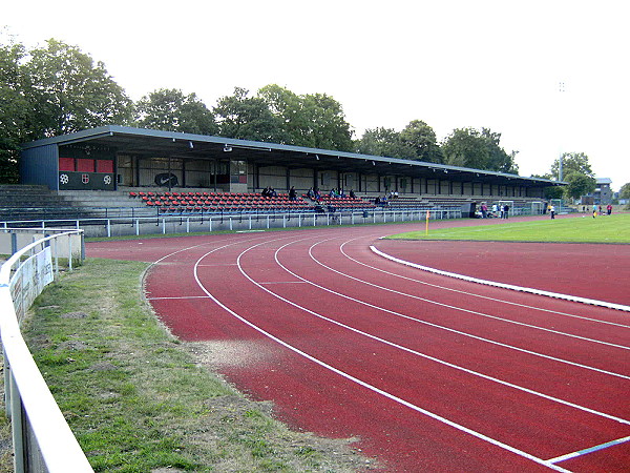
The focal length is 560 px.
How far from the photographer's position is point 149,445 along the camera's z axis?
4.64 metres

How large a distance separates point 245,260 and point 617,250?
14515 millimetres

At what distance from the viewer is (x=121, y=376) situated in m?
6.50

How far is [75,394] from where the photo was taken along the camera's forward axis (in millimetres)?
5730

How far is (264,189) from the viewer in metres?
51.0

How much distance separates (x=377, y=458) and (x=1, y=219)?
93.0 ft

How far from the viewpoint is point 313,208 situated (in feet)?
159

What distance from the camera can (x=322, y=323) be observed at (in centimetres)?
1016

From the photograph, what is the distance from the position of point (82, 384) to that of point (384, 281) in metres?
10.3

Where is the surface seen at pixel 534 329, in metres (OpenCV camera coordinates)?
(3.83, 1.62, 9.74)

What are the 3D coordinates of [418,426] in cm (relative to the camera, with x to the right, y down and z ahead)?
(102, 188, 554)

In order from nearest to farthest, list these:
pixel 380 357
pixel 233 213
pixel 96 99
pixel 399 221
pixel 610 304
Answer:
pixel 380 357 → pixel 610 304 → pixel 233 213 → pixel 96 99 → pixel 399 221

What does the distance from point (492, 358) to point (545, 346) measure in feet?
4.04

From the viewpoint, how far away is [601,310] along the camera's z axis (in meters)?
11.4

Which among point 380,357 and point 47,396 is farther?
point 380,357

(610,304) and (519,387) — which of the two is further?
(610,304)

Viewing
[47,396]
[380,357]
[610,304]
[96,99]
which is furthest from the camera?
[96,99]

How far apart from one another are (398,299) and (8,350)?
10554 mm

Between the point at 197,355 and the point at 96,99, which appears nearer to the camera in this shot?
the point at 197,355

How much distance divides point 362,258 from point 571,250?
27.8 ft

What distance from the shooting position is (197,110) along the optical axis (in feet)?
213

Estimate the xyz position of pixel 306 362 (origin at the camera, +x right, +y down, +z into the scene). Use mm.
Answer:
(-123, 1730, 7707)

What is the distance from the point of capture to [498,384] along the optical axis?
684 centimetres
